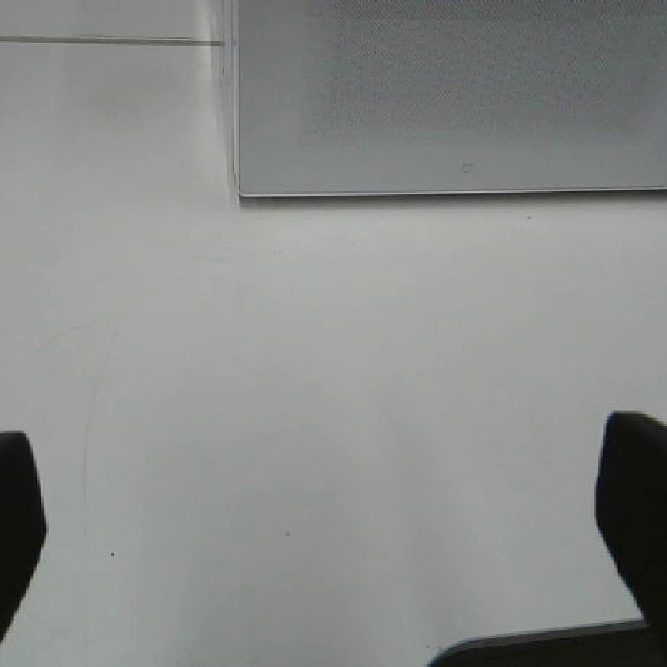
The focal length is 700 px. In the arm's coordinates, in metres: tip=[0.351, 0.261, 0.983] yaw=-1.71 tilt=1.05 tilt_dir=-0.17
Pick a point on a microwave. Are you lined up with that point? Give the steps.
Microwave: at (482, 93)
Spot straight below the gripper: below the image
Offset right in the image ~ 0.125 m
Offset up in the image ~ 0.372 m
Image right, in the arm's axes = (cos(yaw), sin(yaw)) = (cos(-1.71), sin(-1.71)) = (-0.139, -0.990)
Image up, in the arm's axes = (-sin(yaw), cos(yaw)) = (0.990, -0.139)
Move = offset right * image right + offset up * image up = 0.125 * (-0.139, -0.990) + 0.372 * (0.990, -0.139) = (0.351, -0.175) m
Target = tip + move = (0.351, 0.261) + (0.351, -0.175) = (0.702, 0.086) m
Distance to move = sqrt(0.351**2 + (-0.175)**2) = 0.392 m
Lined up (within 0.02 m)? 0.392 >= 0.02, so no
